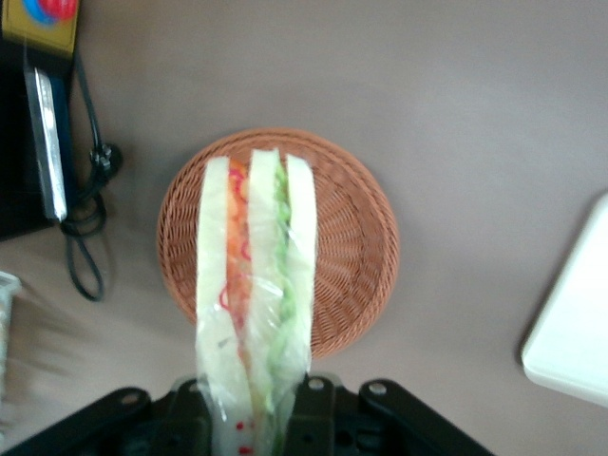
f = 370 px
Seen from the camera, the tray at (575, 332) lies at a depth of 19.2 inches.
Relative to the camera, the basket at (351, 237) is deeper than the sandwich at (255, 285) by 13.8 inches.
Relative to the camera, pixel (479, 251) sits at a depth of 18.7 inches.
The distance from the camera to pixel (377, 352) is 20.6 inches.
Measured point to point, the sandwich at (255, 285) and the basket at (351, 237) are 14.1 inches apart.
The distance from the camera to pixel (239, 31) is 17.2 inches.
